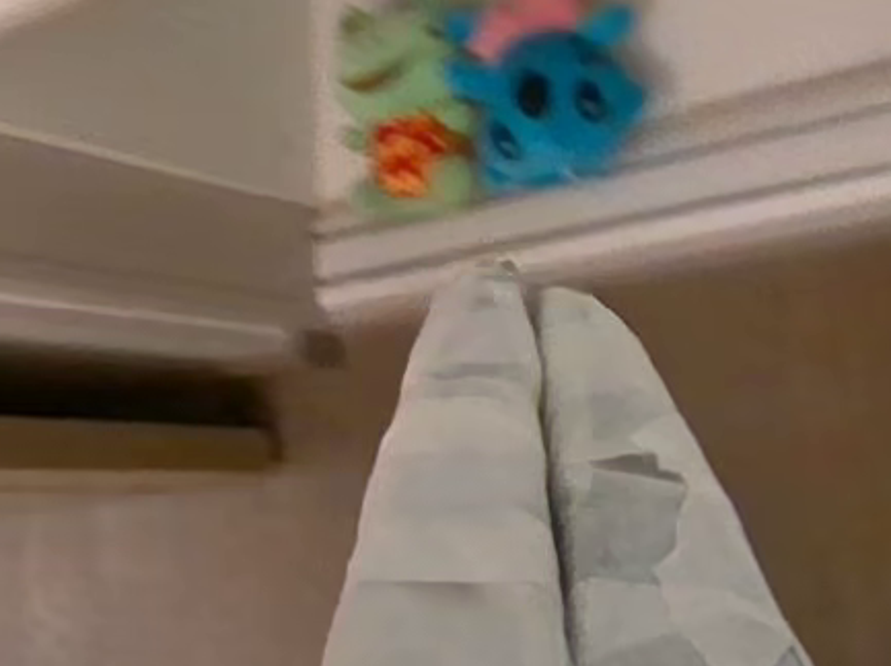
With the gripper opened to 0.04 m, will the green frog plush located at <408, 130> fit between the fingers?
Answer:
no
